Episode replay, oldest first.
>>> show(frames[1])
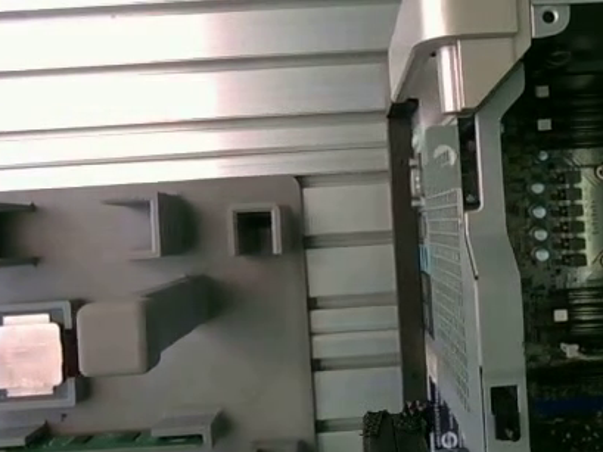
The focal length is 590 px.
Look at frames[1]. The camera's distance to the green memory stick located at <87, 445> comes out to 36.5 cm.
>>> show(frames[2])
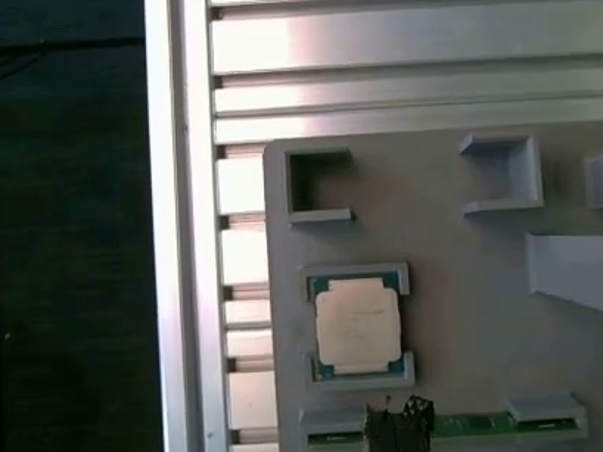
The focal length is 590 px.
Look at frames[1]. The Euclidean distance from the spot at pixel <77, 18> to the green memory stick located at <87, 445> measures 27.1 cm.
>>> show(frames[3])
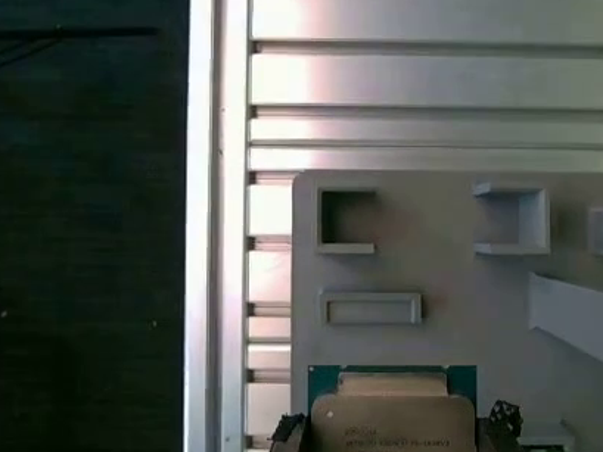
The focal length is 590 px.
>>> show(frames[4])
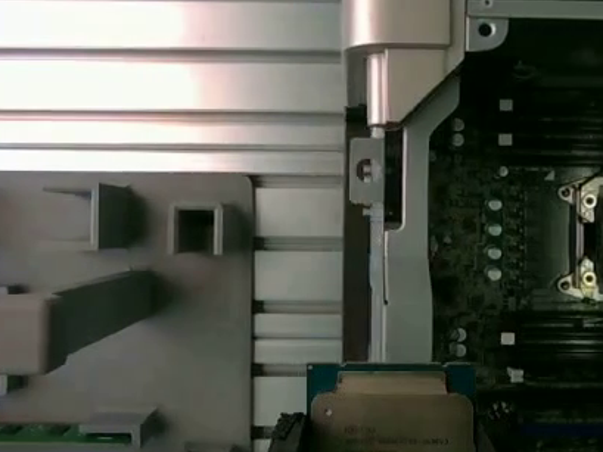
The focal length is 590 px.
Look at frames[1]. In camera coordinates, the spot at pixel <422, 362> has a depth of 35.9 cm.
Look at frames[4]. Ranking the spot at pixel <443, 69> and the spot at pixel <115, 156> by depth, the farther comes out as the spot at pixel <115, 156>.
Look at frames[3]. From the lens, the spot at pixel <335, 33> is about 35.1 cm away.
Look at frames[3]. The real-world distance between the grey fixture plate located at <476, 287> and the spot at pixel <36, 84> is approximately 115.7 cm.
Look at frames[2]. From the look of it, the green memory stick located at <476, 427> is 29.7 cm from the camera.
